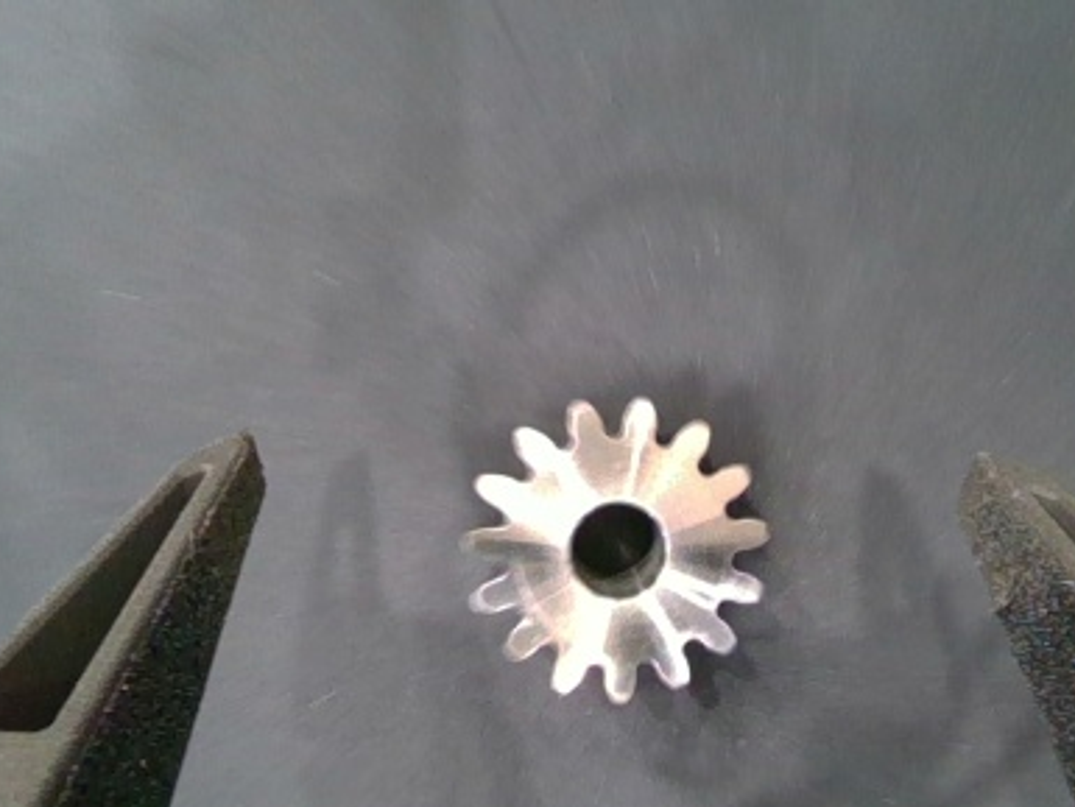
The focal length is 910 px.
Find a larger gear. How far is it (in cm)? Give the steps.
Position in the image: (618, 545)
Opposite edges: (487, 557), (755, 545)
Size in pixels = √((755 − 487)² + (557 − 545)²) = 268 px
True size ≈ 4.4 cm
Depth = focal length × true size ÷ size in pixels = 910 × 4.4 ÷ 268 = 14.9 cm
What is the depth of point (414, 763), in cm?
18.5
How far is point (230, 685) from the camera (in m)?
0.18
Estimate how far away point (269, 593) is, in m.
0.18
